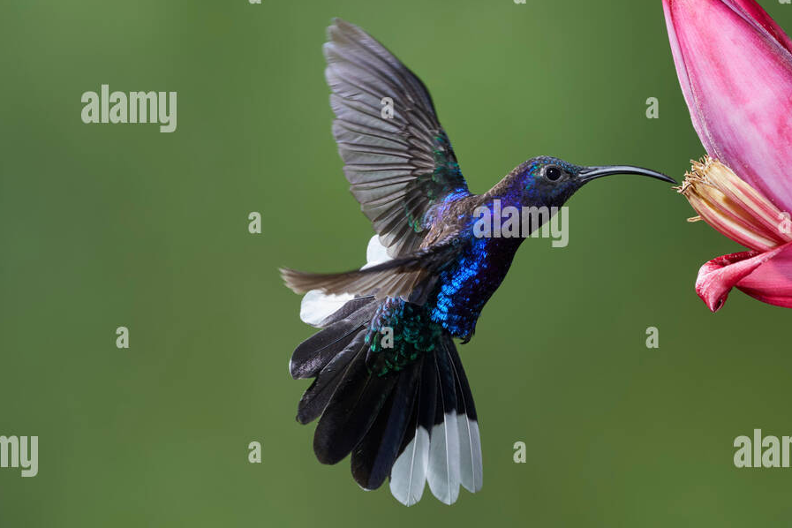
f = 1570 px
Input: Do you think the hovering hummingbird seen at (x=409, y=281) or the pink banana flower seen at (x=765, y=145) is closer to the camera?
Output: The pink banana flower.
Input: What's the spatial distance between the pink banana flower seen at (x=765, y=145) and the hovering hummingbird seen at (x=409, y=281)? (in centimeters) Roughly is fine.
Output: 16cm.
